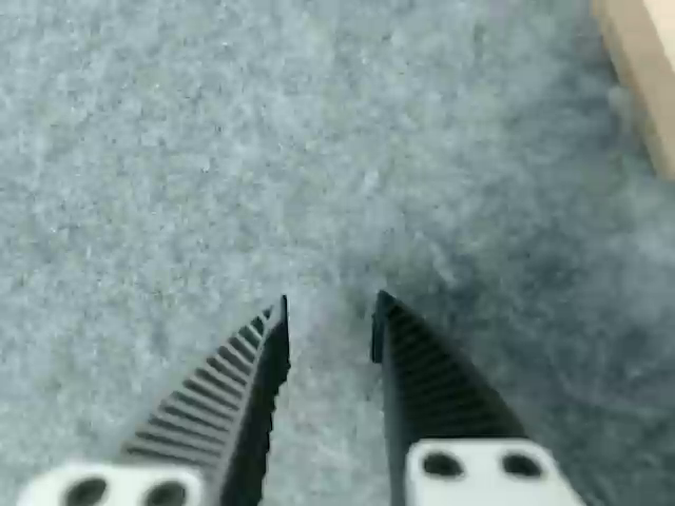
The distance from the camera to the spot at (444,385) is 8.5 cm.
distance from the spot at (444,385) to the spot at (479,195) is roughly 6.2 cm
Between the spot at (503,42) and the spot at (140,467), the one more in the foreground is the spot at (140,467).
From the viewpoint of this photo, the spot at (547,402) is 12.2 cm away.
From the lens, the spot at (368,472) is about 12.9 cm away.
